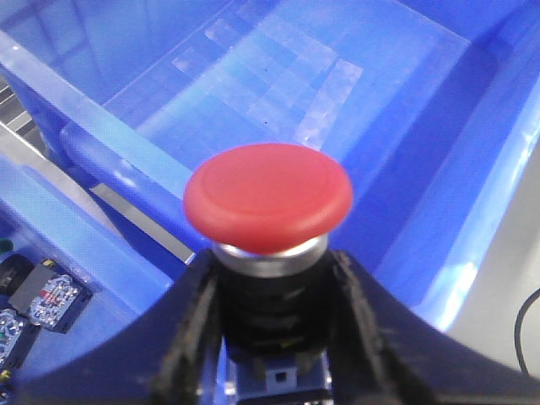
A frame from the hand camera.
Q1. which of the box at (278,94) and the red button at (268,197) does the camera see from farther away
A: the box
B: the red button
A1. A

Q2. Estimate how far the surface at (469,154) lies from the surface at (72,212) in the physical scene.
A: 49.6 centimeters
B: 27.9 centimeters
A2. B

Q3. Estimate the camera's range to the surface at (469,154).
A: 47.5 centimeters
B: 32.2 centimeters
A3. B

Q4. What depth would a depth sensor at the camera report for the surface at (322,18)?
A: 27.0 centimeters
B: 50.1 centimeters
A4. B

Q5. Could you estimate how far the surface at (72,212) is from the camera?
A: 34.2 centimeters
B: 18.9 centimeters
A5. B

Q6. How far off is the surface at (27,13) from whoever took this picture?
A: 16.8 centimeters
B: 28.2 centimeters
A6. B

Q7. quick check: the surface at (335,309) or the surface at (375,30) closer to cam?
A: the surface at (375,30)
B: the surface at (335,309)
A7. B

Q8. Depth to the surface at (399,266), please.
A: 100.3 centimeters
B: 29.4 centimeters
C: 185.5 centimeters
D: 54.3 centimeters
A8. B

